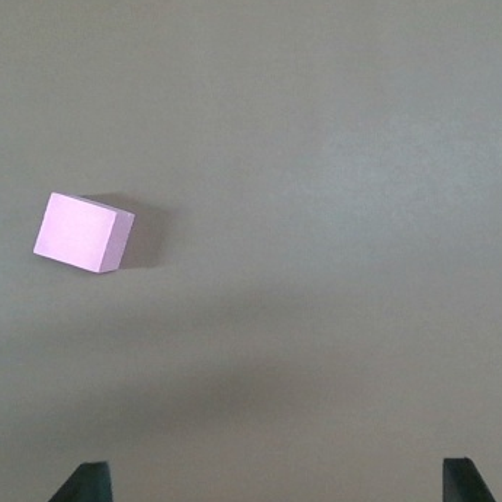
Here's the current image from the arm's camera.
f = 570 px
- How far is the pink cube at <85, 232> from my fingertips, in cm?
- 41.3 centimetres.
